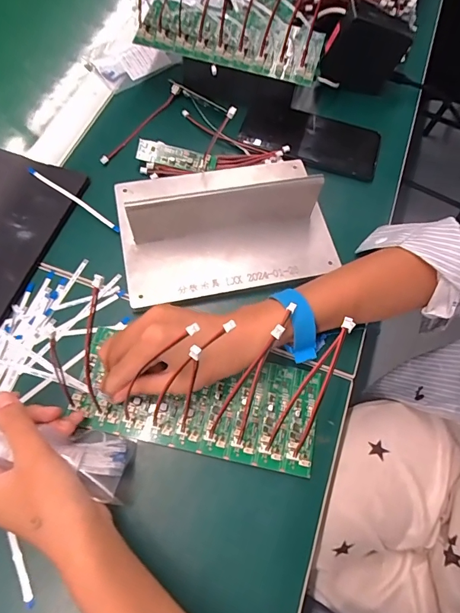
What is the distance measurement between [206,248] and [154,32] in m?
0.249

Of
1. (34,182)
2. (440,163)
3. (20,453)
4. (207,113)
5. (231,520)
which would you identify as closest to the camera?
(20,453)

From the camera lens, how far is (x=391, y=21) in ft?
1.336

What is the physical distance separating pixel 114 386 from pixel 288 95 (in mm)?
376

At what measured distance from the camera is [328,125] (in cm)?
44.5

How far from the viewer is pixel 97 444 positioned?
297 millimetres

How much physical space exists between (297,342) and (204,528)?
0.156 meters

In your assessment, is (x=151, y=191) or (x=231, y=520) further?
(x=151, y=191)

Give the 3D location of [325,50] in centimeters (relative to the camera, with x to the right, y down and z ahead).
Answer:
(11.0, -29.5, 44.7)

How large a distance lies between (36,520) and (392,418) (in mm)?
353

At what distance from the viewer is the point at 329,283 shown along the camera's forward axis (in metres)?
0.340

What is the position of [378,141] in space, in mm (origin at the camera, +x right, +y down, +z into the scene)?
(168, -186, 439)

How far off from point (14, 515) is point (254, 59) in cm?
45.2

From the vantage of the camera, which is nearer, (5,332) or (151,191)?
(5,332)

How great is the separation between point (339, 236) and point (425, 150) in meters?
1.136

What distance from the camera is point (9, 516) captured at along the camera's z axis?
236 mm

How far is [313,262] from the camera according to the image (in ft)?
1.215

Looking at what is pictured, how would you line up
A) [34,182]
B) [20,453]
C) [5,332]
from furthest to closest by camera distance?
[34,182] → [5,332] → [20,453]

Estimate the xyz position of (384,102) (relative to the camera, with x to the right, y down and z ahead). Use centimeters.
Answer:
(18.8, -24.8, 47.3)

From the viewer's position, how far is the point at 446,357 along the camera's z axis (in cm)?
39.3

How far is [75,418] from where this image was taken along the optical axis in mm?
293

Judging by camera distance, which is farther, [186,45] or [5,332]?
[186,45]

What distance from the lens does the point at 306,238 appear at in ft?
1.268
